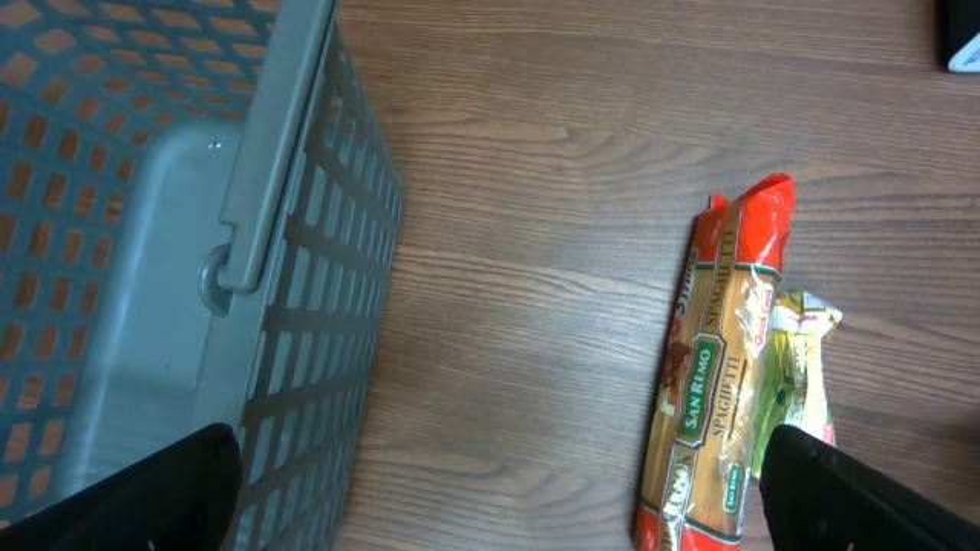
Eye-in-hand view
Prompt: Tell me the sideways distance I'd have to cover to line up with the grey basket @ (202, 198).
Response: Left by 0.261 meters.

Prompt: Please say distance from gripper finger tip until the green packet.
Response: 0.330 meters.

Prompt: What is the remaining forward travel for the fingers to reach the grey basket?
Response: 0.358 meters.

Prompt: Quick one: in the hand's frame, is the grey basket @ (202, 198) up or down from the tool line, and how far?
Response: Down by 0.059 meters.

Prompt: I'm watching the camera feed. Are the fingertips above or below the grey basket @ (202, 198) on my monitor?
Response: Below.

